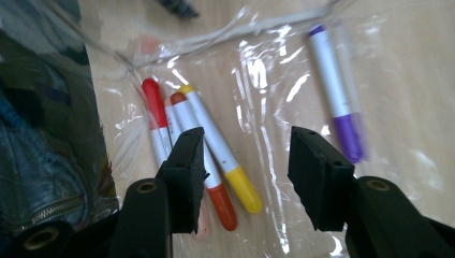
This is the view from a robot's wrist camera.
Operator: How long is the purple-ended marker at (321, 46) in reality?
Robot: 134 millimeters
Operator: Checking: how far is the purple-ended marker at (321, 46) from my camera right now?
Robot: 218 millimeters
